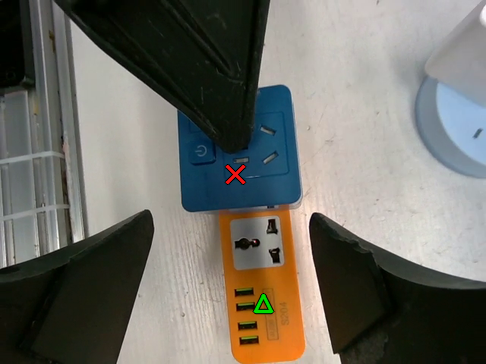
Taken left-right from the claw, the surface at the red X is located 0.3 cm to the right.
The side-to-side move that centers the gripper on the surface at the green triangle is 2.0 cm to the right.
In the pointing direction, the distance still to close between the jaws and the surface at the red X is 1.4 cm.
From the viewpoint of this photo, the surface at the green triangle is 19.6 cm away.
